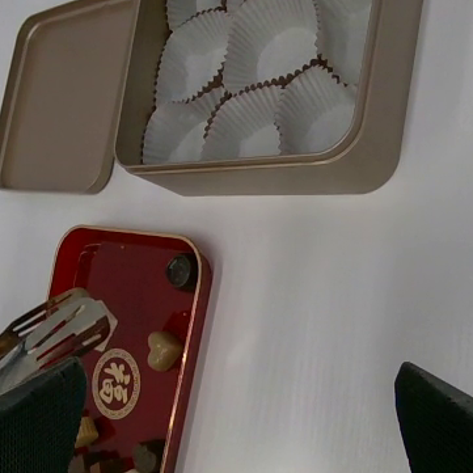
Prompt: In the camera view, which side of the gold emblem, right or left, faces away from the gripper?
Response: Left

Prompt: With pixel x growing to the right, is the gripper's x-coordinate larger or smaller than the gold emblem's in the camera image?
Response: Larger

